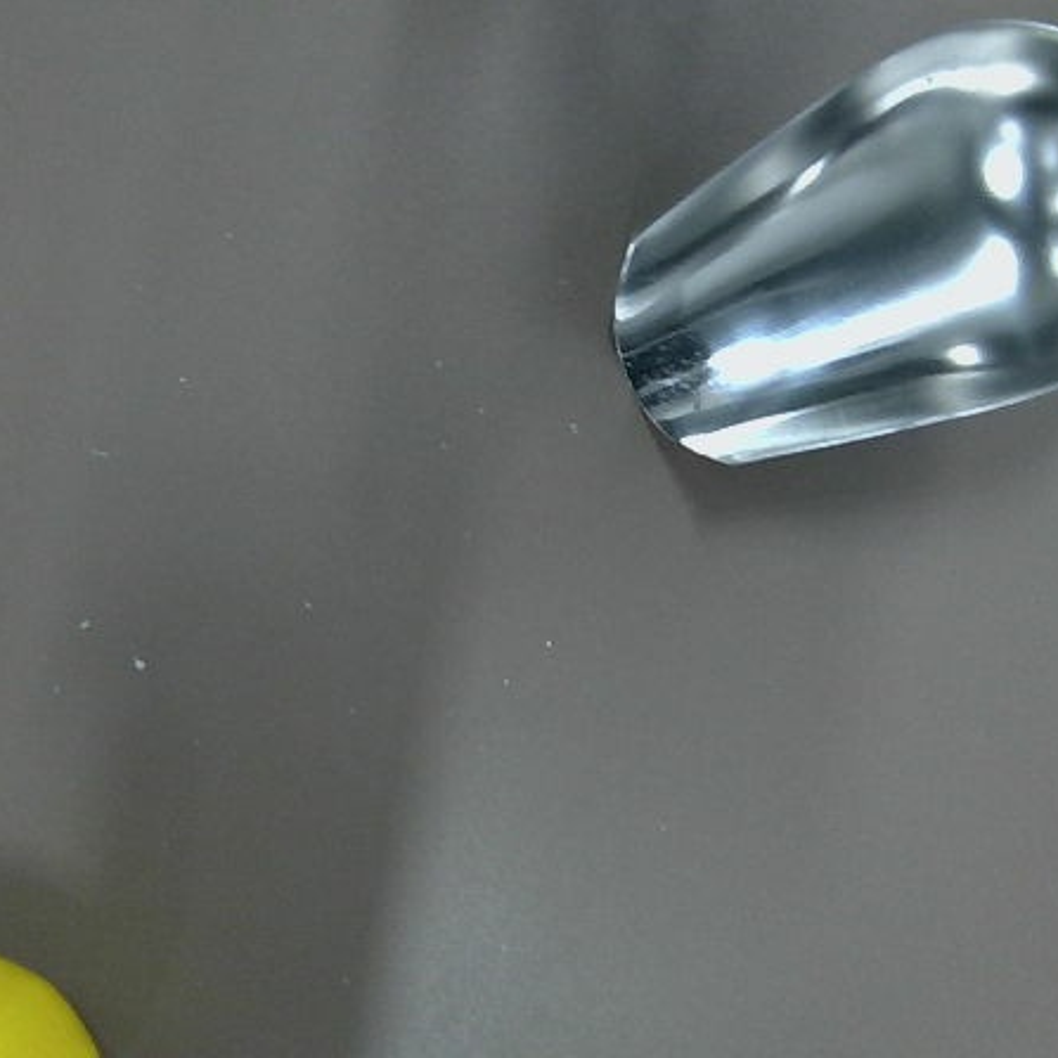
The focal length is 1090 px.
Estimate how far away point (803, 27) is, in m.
0.334
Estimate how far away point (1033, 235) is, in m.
0.286
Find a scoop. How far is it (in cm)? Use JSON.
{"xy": [933, 252], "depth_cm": 28.9}
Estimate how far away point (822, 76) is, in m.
0.334
